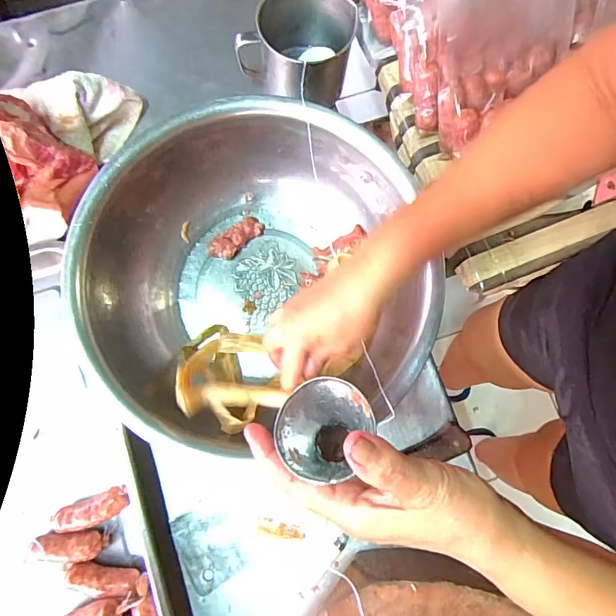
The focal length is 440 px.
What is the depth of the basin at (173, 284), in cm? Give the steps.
Edge pixels: (60, 282), (445, 282)
True span ≈ 44.3 cm
Span in pixels = 445 - 60 = 385 px
Depth = focal length * true span / span in pixels = 440 * 44.3 / 385 = 50.6 cm
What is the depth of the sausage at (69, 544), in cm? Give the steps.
Edge pixels: (30, 548), (108, 542)
True span ≈ 8.7 cm
Span in pixels = sqrt((108 - 30)^2 + (548 - 542)^2) = 78 px
Depth = focal length * true span / span in pixels = 440 * 8.7 / 78 = 49.1 cm
